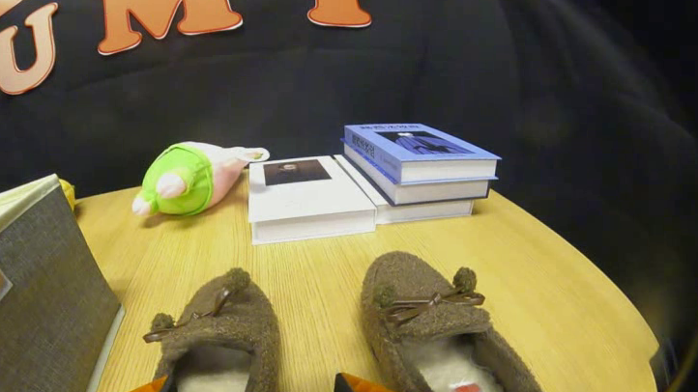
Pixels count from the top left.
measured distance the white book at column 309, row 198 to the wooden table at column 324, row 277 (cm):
15.2
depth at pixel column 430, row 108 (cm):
81.7
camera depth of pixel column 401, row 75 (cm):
76.9
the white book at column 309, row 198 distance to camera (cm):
43.2
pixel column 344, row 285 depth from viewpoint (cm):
30.3
